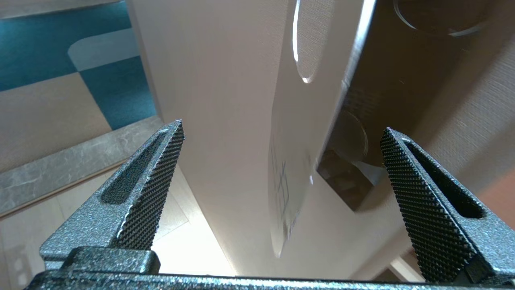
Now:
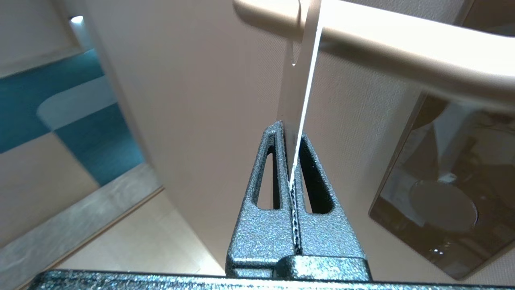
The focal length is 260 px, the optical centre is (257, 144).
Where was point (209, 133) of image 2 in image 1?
[200, 78]
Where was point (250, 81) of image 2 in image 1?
[227, 19]
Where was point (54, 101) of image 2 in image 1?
[84, 44]
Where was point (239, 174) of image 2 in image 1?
[221, 121]
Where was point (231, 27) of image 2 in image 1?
out of view
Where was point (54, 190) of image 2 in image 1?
[71, 126]
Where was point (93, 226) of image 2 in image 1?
[99, 164]
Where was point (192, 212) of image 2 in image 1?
[188, 165]
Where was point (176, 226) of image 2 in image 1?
[174, 178]
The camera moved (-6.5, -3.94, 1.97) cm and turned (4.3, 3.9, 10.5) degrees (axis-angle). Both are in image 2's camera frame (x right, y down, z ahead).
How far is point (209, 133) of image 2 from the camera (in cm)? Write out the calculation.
Same point in image 1: (200, 78)
Lens distortion: small
Corrected for the turn = (200, 78) rotated by (-4.3, -3.9, -10.5) degrees = (173, 110)
Disparity in x = 173 − 209 = -36 px
Pixels from centre = 173 − 257 = -84 px
Depth = (focal length × move right − pixels from centre × move ahead) ÷ disparity = (260 × (-6.5) − (-84) × 1.97) ÷ (-36) = (-1690 − (-165.48)) ÷ (-36) = -1524.52 ÷ (-36) = 42.3 cm
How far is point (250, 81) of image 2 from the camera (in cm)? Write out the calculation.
Same point in image 1: (227, 19)
Lens distortion: small
Corrected for the turn = (227, 19) rotated by (-4.3, -3.9, -10.5) degrees = (190, 50)
Disparity in x = 190 − 250 = -60 px
Pixels from centre = 190 − 257 = -67 px
Depth = (focal length × move right − pixels from centre × move ahead) ÷ disparity = (260 × (-6.5) − (-67) × 1.97) ÷ (-60) = (-1690 − (-131.99)) ÷ (-60) = -1558.01 ÷ (-60) = 26.0 cm
